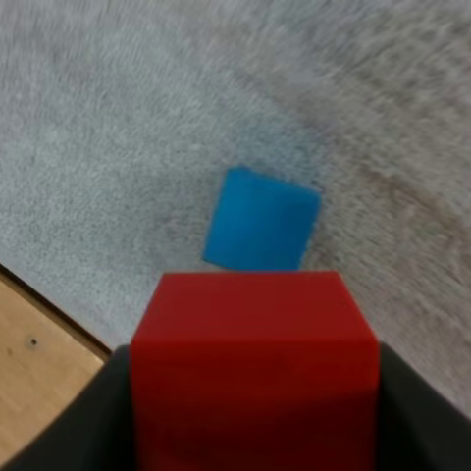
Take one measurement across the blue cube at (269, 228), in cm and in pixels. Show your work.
Actual span ≈ 4.2 cm
Endpoints: (214, 211), (309, 241)
Apparent span = √((309 − 214)² + (241 − 211)²) = 100 px
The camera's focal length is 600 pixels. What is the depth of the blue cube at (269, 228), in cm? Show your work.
Depth = focal length × actual span ÷ apparent span = 600 × 4.2 ÷ 100 = 25.2 cm
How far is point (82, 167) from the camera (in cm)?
30.4
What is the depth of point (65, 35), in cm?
29.3
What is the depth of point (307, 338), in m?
0.10
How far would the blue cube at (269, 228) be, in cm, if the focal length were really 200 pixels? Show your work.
Depth = focal length × actual span ÷ apparent span = 200 × 4.2 ÷ 100 = 8.4 cm
